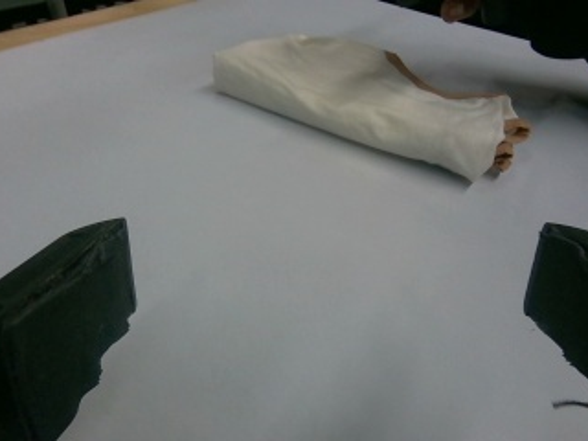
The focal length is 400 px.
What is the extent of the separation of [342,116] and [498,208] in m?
0.116

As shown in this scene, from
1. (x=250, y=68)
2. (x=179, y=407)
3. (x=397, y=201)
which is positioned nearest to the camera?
(x=179, y=407)

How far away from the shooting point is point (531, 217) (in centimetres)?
23.9

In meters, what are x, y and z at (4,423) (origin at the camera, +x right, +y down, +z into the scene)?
(-0.042, 0.030, 0.058)

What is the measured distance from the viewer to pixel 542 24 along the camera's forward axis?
0.304 m

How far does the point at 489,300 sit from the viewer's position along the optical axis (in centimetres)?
19.1

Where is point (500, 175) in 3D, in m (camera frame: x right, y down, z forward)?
(0.139, -0.030, 0.269)

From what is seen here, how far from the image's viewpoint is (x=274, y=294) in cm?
18.3

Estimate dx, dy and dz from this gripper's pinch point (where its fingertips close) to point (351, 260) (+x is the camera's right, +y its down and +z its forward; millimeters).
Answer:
(20, 12, 89)

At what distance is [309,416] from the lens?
14.6cm

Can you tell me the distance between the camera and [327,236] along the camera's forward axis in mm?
213

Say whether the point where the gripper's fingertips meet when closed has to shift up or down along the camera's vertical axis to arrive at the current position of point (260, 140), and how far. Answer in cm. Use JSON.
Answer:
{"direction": "up", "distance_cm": 6.2}

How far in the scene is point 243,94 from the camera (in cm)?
30.6

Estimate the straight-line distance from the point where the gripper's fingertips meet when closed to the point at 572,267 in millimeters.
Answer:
58

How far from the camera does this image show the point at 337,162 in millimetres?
262

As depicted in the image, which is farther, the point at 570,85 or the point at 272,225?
the point at 570,85

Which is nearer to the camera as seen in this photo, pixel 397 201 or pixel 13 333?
pixel 13 333

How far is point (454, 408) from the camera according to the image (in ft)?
0.498

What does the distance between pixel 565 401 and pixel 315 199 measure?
0.148 meters

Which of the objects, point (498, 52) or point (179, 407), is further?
point (498, 52)

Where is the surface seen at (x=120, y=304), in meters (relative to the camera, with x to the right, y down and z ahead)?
(-0.035, 0.017, 0.081)

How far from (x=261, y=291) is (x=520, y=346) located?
0.384 feet

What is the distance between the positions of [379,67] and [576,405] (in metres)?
0.278

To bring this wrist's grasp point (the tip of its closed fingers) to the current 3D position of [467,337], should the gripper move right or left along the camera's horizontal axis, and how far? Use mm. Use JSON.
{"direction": "right", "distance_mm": 67}

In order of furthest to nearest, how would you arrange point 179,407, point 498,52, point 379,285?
point 498,52, point 379,285, point 179,407

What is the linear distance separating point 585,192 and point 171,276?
0.267m

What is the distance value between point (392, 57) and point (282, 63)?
11.3 cm
